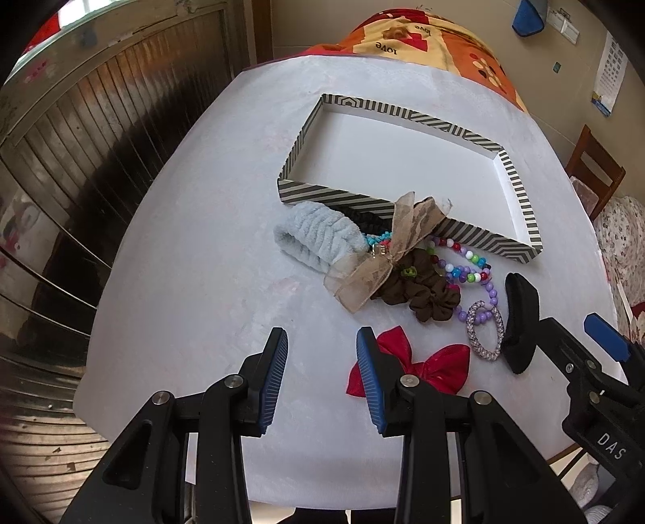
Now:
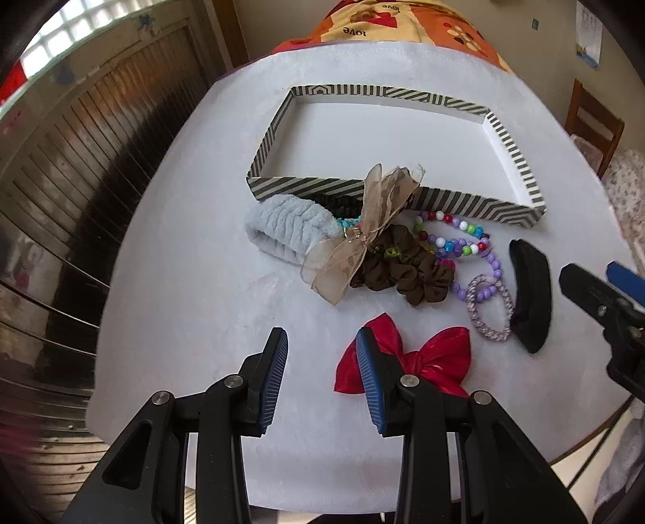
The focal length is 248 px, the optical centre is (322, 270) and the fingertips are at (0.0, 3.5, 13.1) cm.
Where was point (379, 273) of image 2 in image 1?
[397, 290]
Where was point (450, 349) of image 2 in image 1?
[451, 363]
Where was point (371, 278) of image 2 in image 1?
[390, 293]
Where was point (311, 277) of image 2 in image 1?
[334, 286]
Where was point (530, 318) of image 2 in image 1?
[519, 343]
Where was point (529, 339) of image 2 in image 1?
[514, 361]
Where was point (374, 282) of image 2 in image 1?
[392, 297]
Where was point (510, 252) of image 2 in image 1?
[506, 283]
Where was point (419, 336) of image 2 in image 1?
[424, 349]
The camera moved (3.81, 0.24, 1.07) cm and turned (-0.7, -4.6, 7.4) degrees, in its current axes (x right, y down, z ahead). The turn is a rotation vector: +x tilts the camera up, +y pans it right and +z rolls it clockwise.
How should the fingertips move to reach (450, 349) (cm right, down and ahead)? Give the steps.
Match in image 1: (451, 363)
Lens distortion: too large to triangulate
Estimated depth ≈ 15.5 cm
Right of the camera ≈ 9.1 cm
Down from the camera ≈ 5.7 cm
Offset = (right, down, depth) - fingertips = (9.1, 5.7, 15.5) - (0.0, 3.5, 13.1) = (9.1, 2.2, 2.4) cm
If I closed now, would that point be between the fingertips? no
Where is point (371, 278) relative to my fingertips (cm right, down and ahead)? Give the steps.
Match in image 1: (390, 293)
Lens distortion: small
With the camera's turn undone = (390, 293) rotated by (0.7, 4.6, -7.4) degrees = (414, 280)
Shift in x = 414 - 371 = 43 px
Pixels from centre = 414 - 322 = 92 px
Depth = (focal length · move right - pixels from centre · move ahead) / shift = (248 · 3.81 - 92 · 1.07) / 43 = (944.88 - 98.44) / 43 = 846.44 / 43 = 19.7 cm
Right of the camera = (x - centre x) · depth / focal length = (371 - 322) · 19.7 / 248 = 3.9 cm
Down from the camera = (y - centre y) · depth / focal length = (278 - 270) · 19.7 / 248 = 0.6 cm
Offset = (right, down, depth) - fingertips = (3.9, 0.6, 19.7) - (0.0, 3.5, 13.1) = (3.9, -2.9, 6.6) cm
If I closed now, would that point be between the fingertips? no
